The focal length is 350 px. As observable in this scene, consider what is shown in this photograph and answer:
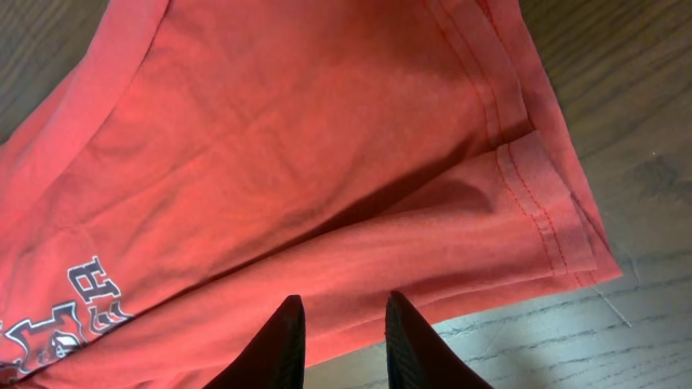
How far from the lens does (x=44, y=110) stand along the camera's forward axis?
0.818ft

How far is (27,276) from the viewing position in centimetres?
30.9

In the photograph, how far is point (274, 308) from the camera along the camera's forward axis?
237 mm

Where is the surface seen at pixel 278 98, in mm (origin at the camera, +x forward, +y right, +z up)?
(202, -37, 54)

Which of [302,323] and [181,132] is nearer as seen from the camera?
[302,323]

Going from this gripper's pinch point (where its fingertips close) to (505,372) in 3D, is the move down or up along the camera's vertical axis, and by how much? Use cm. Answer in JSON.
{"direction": "down", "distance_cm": 7.4}

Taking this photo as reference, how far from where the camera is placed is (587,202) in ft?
0.56

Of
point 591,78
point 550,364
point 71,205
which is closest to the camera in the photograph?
point 591,78

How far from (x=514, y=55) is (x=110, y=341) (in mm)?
363

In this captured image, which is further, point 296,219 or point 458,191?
point 296,219

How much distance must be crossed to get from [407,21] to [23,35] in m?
0.26

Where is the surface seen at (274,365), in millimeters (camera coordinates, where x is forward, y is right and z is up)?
(64, -13, -31)

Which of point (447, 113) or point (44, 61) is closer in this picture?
point (447, 113)

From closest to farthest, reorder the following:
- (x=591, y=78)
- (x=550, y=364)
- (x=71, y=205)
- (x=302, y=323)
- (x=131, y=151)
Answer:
(x=302, y=323) < (x=591, y=78) < (x=550, y=364) < (x=131, y=151) < (x=71, y=205)

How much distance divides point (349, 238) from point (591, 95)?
137 mm

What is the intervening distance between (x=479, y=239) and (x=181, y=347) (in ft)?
0.77

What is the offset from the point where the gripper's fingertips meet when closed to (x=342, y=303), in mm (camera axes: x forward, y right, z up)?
(128, 0, -35)

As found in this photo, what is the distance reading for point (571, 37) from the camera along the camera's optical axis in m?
0.16

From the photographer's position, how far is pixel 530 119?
168mm

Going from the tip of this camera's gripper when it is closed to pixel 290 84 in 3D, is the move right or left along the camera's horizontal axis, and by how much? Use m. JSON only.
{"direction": "left", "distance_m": 0.029}

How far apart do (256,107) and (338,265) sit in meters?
0.11

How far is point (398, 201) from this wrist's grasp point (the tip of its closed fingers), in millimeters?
112

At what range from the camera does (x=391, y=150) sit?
192 mm

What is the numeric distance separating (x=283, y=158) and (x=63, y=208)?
19.8 cm

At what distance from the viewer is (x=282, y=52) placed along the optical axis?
194 millimetres

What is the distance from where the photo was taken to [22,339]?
1.108 feet

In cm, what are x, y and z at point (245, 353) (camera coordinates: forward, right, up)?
(6.6, -1.8, -3.0)
